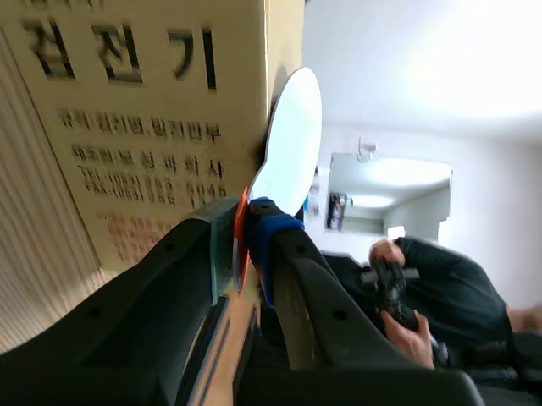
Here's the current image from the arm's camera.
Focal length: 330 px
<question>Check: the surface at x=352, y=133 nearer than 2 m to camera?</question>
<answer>No.</answer>
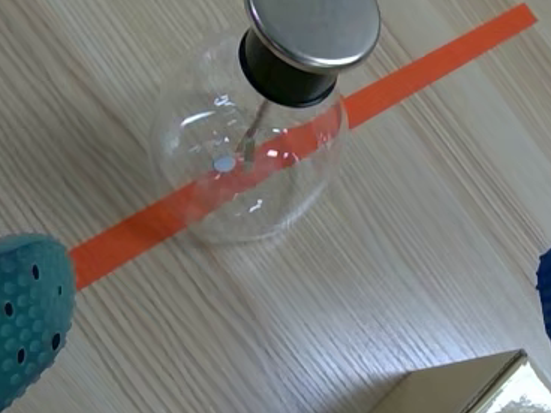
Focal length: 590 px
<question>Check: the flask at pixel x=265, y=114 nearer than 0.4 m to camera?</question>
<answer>Yes.</answer>
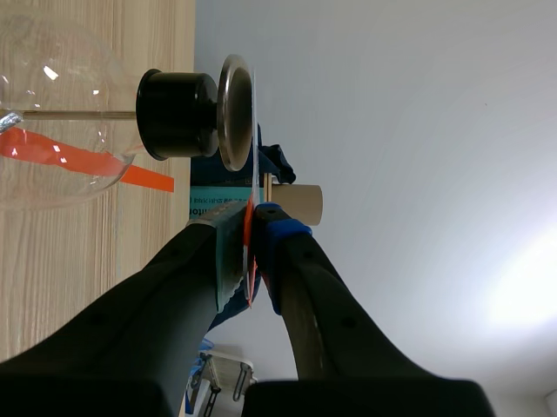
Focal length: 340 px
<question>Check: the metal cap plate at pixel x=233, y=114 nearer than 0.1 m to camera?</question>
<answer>No.</answer>
